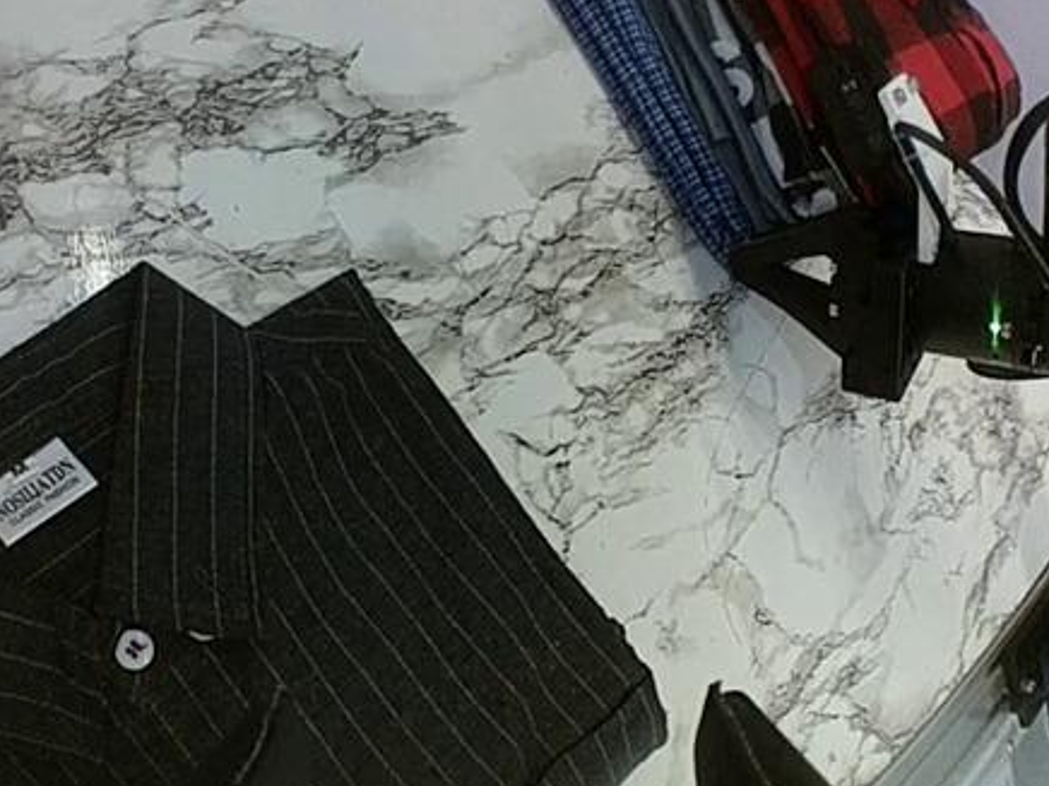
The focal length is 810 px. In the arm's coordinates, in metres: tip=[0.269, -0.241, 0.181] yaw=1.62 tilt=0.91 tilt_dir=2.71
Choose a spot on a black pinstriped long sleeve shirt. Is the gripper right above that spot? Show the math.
Black pinstriped long sleeve shirt: at (191, 638)
Where the gripper would land: (246, 657)
Gap right in the image ~ -0.016 m
Gap up in the image ~ 0.005 m
Image right, in the arm's axes = (cos(yaw), sin(yaw)) = (cos(1.62), sin(1.62)) = (-0.049, 0.999)
Image up, in the arm's axes = (-sin(yaw), cos(yaw)) = (-0.999, -0.049)
Move = gap right * image right + gap up * image up = -0.016 * (-0.049, 0.999) + 0.005 * (-0.999, -0.049) = (-0.004, -0.016) m
Target = tip + move = (0.269, -0.241) + (-0.004, -0.016) = (0.265, -0.257) m
Distance to move = sqrt((-0.004)**2 + (-0.016)**2) = 0.016 m
Lined up (within 0.02 m)? 0.016 < 0.02, so yes
